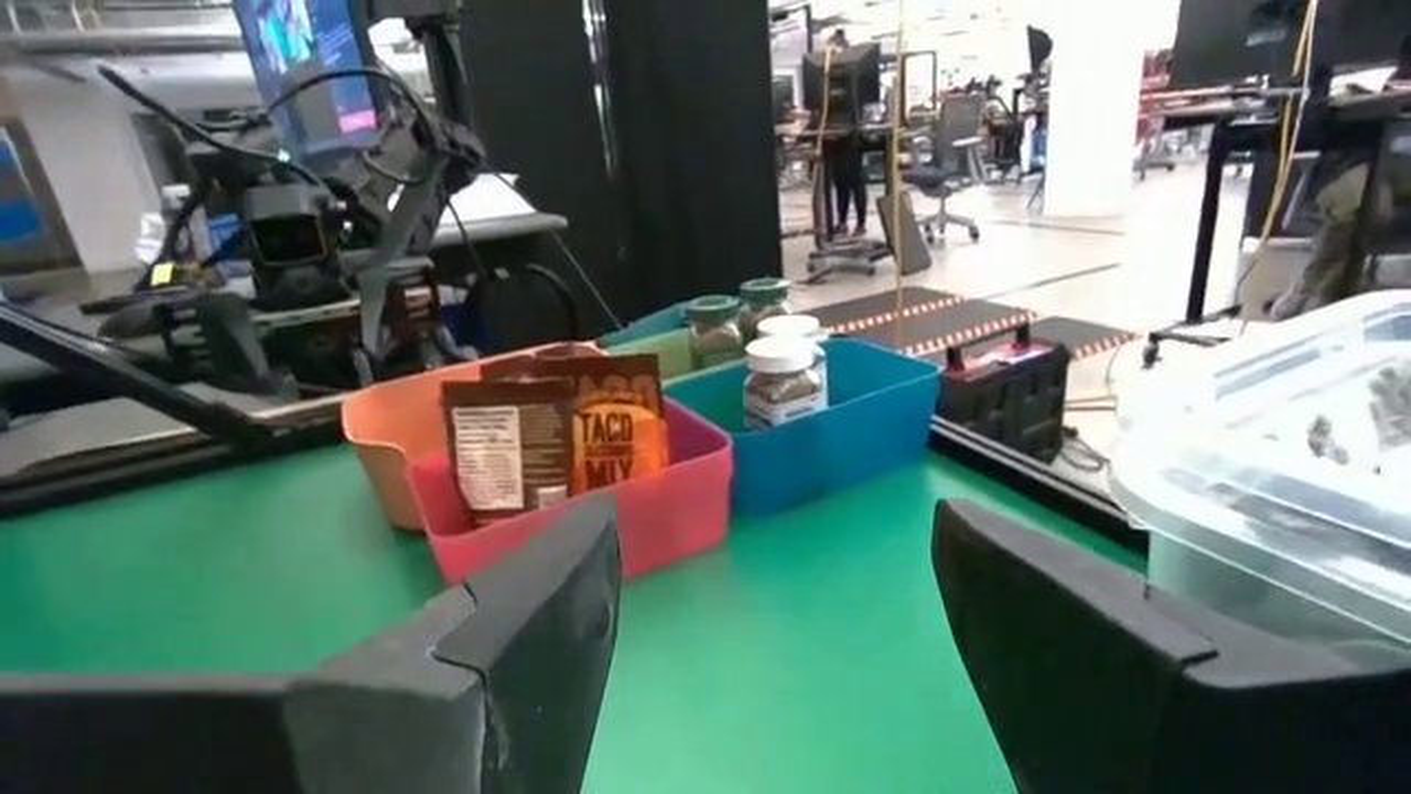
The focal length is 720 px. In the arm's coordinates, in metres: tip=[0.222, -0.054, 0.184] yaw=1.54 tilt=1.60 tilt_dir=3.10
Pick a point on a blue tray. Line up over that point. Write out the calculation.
Blue tray: pixel (849, 420)
Going straight down, the gripper lands: below the image
Gap right in the image ≈ 0.068 m
Gap up in the image ≈ 0.360 m
Image right, in the arm's axes = (cos(yaw), sin(yaw)) = (cos(1.54), sin(1.54)) = (0.031, 1.000)
Image up, in the arm's axes = (-sin(yaw), cos(yaw)) = (-1.000, 0.031)
Move = gap right × image right + gap up × image up = 0.068 × (0.031, 1.000) + 0.360 × (-1.000, 0.031) = (-0.358, 0.079) m
New position = tip + move = (0.222, -0.054) + (-0.358, 0.079) = (-0.136, 0.025) m
Length of the move = √((-0.358)² + 0.079²) = 0.367 m
Lined up before moving (within 0.02 m)? 0.367 ≥ 0.02, so no
